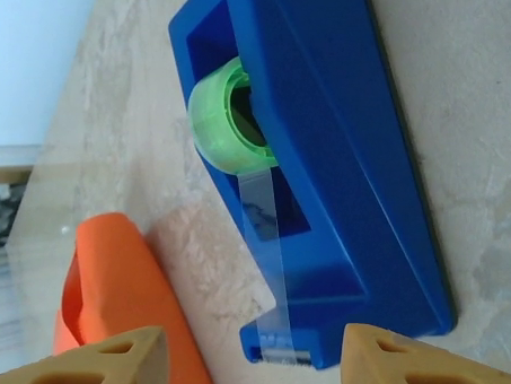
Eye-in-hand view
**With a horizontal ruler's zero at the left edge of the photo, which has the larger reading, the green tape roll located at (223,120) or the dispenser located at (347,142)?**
the dispenser

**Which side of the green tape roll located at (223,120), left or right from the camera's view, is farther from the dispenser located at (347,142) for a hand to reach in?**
left

